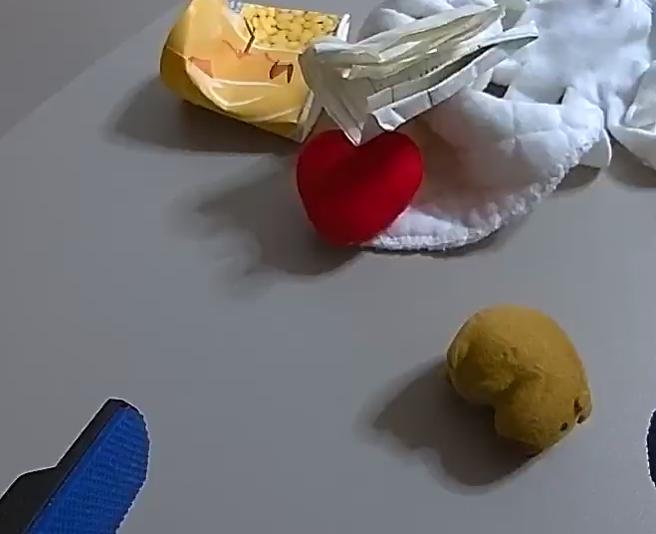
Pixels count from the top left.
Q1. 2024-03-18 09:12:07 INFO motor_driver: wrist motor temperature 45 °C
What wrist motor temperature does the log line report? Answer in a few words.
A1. 45 °C

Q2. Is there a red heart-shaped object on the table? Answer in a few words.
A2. Yes, there is.

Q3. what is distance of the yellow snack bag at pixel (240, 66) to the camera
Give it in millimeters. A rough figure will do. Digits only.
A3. 294

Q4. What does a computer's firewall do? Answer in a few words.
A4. Filters network traffic

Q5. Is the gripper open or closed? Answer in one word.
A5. Open

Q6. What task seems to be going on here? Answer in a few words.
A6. Picking up or sorting tabletop items

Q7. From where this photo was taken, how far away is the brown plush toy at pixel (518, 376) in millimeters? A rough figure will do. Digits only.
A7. 168

